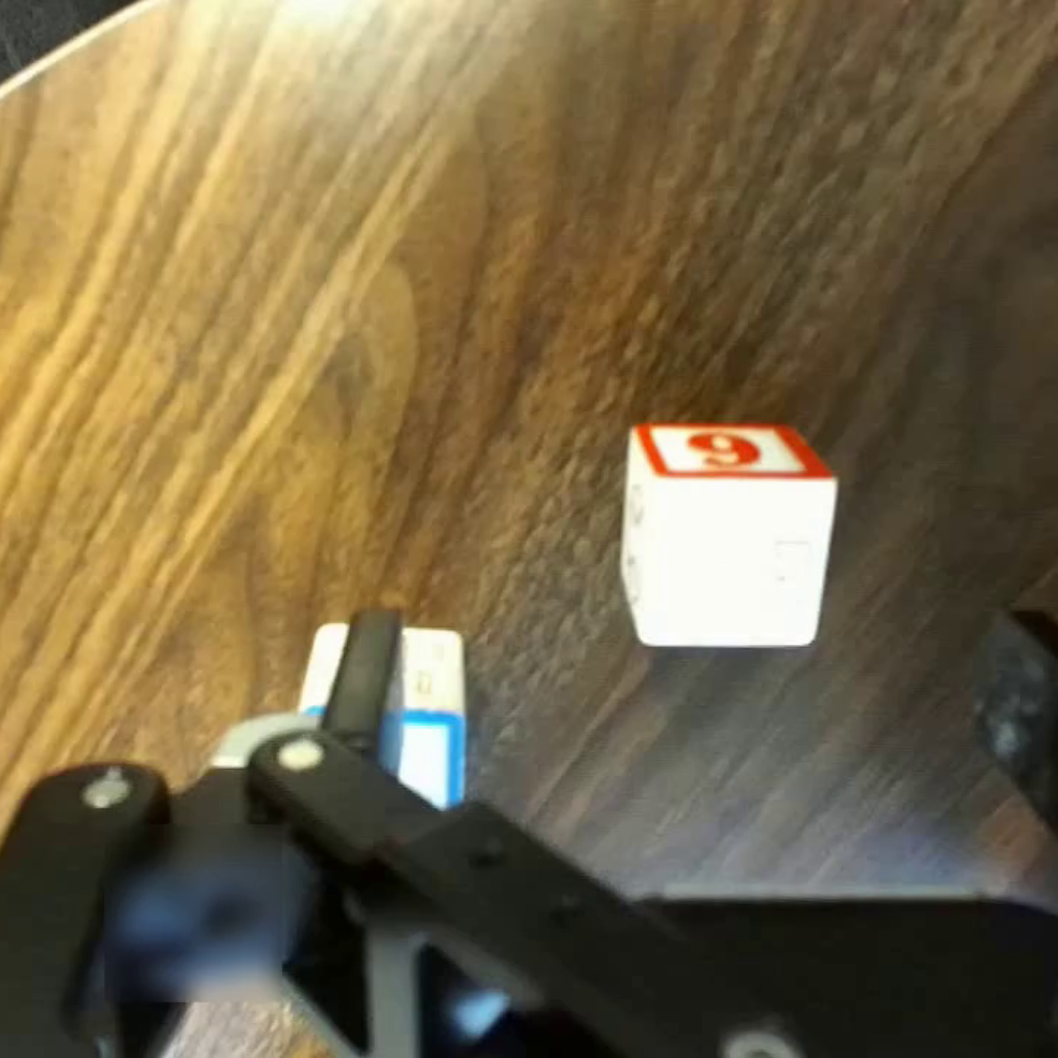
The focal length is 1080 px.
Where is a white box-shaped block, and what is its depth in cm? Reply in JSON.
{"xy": [731, 494], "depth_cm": 17.2}
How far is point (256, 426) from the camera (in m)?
0.20
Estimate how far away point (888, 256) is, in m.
0.19
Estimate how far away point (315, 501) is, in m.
0.20
